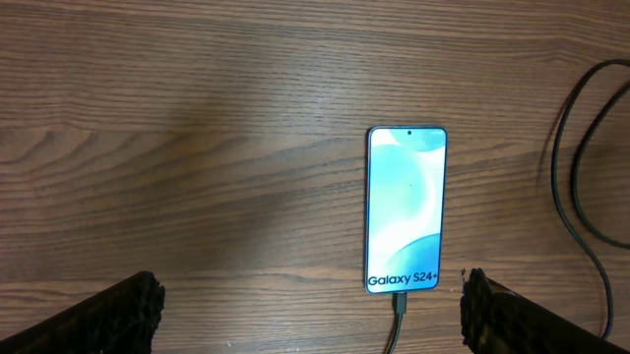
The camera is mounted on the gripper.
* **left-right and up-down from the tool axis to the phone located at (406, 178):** 8.2 cm to the right / 5.7 cm down
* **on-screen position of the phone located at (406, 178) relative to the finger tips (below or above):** above
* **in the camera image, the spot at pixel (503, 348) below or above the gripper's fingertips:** below
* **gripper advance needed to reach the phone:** 19.1 cm
